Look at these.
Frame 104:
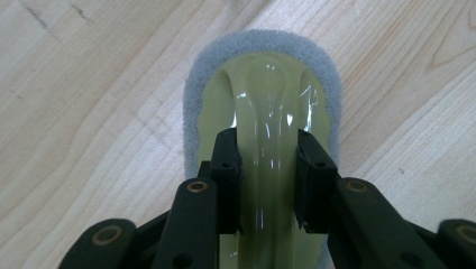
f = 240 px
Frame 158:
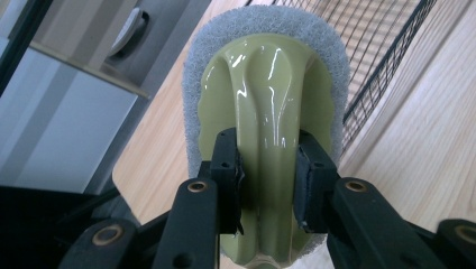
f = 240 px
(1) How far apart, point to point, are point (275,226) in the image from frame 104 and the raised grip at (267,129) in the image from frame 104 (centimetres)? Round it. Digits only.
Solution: 4
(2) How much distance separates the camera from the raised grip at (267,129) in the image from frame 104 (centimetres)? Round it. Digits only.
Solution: 8
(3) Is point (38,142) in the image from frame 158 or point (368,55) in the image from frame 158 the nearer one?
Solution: point (368,55) in the image from frame 158
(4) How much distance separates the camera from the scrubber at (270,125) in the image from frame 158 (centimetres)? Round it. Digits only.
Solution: 9
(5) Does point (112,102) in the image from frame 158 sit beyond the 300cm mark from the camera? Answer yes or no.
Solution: No
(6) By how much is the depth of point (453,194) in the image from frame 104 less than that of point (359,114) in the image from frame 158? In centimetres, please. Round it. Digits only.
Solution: 14
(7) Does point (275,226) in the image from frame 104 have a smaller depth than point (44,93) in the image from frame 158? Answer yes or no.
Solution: Yes
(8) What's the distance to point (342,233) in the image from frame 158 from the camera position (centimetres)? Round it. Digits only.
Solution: 7
